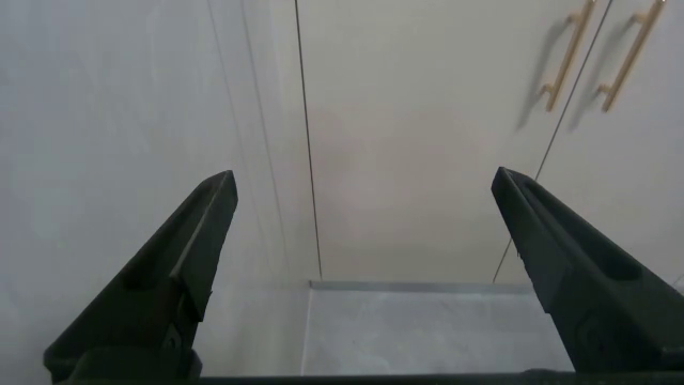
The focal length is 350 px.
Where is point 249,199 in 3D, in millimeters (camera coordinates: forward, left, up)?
(365, 95, -6)

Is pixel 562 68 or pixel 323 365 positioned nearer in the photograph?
pixel 562 68

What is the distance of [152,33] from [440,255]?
25.80 inches

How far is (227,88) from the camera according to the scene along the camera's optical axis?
290mm

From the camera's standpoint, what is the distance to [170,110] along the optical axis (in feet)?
0.682

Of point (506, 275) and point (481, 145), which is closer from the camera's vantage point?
point (481, 145)

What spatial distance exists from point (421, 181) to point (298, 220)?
9.22 inches

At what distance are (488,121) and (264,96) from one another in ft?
1.119

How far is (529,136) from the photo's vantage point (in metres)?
0.550

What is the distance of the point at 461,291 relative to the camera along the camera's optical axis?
868mm

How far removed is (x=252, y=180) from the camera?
37.2cm

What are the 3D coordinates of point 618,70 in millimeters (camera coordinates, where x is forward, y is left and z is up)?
(483, -390, 172)

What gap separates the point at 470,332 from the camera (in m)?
0.796

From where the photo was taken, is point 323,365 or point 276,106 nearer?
point 276,106

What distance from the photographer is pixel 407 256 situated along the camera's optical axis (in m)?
0.726

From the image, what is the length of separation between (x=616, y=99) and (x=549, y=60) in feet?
0.378

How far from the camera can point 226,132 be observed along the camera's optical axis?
0.291 meters

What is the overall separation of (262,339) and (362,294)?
1.471 feet

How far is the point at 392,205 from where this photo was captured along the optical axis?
0.637 m

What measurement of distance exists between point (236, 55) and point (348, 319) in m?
0.671

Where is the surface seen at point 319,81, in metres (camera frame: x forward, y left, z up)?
(0.485, 0.030, 0.155)
